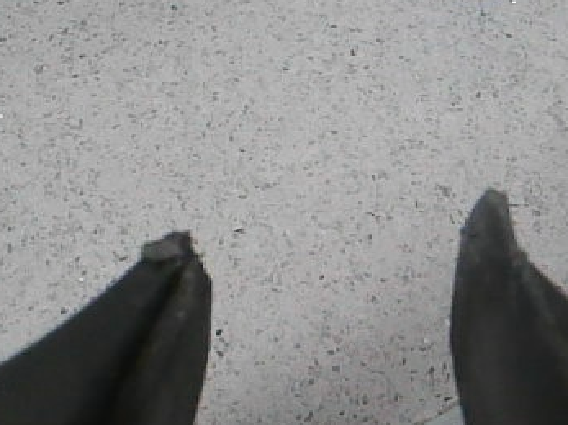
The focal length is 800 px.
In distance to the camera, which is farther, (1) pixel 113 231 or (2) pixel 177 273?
(1) pixel 113 231

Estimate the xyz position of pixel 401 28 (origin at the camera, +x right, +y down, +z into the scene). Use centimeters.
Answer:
(5.7, -8.9, 37.8)

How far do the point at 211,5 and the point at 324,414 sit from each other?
0.197 metres

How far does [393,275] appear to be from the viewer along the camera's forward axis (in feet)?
1.080

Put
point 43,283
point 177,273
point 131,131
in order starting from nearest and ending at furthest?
point 177,273
point 43,283
point 131,131

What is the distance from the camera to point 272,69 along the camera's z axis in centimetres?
37.1

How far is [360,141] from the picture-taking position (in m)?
0.354

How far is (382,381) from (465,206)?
0.267ft

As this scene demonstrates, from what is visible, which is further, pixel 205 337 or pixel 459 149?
pixel 459 149

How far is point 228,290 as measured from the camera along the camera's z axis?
32.9 centimetres

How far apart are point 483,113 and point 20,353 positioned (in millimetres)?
301

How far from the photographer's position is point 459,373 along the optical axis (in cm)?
12.4

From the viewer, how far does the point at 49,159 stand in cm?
35.4

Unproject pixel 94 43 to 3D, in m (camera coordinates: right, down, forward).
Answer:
(-0.089, -0.080, 0.379)

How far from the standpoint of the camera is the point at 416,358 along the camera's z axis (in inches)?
12.42

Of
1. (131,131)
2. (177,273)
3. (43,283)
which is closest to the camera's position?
(177,273)

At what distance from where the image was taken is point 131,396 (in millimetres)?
88

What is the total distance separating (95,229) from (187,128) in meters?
0.058

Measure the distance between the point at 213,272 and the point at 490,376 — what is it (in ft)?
0.758

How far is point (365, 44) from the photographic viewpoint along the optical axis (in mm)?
375

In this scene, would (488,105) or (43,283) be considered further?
(488,105)

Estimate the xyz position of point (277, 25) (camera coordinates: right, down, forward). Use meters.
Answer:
(-0.004, -0.090, 0.381)

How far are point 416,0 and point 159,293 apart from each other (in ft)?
1.037
